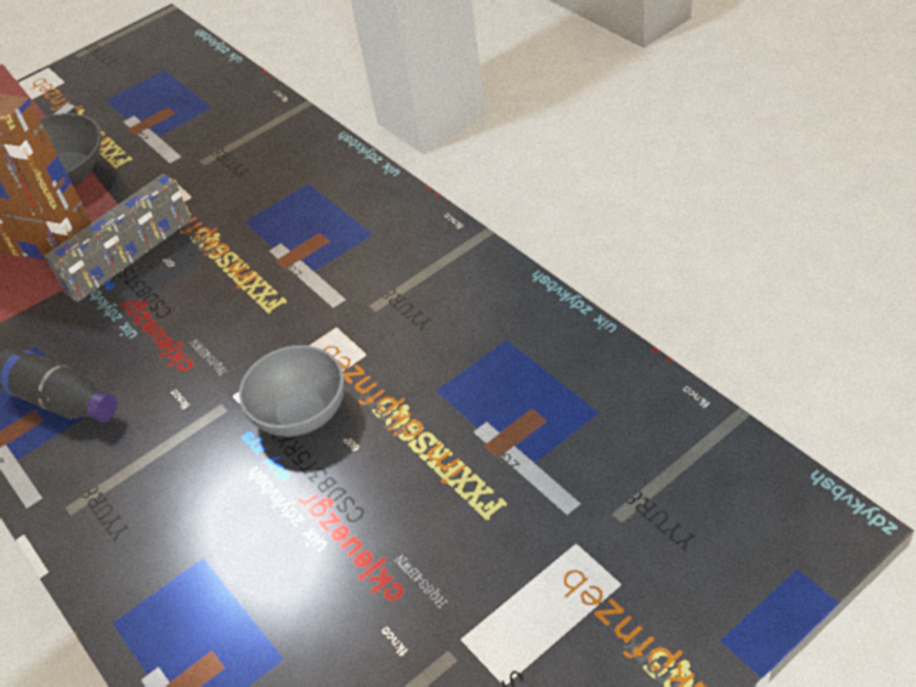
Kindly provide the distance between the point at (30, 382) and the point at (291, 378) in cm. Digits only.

27.7

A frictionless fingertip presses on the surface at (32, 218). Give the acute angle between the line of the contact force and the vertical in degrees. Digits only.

90

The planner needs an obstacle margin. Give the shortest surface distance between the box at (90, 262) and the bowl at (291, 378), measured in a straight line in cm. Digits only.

29.1

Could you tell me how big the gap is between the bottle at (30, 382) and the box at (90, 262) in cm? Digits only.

10.2

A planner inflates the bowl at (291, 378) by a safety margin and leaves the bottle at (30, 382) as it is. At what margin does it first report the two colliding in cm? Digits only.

14.3

